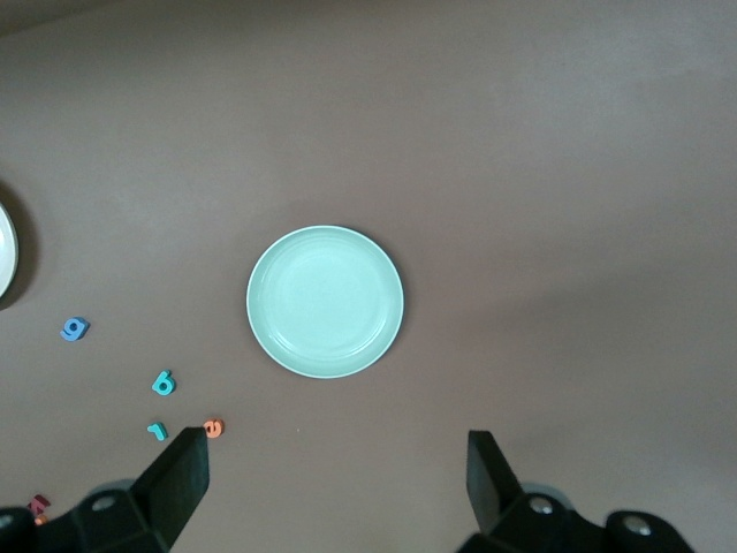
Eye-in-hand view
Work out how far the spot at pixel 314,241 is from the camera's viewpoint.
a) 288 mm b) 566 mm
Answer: b) 566 mm
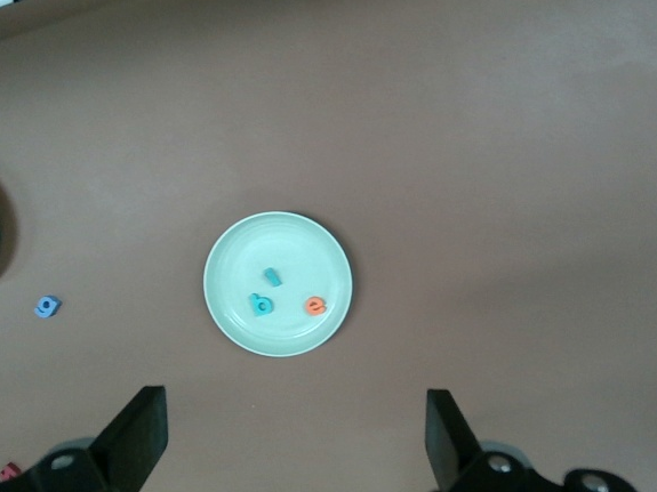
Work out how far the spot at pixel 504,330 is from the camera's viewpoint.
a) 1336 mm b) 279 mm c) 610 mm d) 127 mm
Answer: c) 610 mm
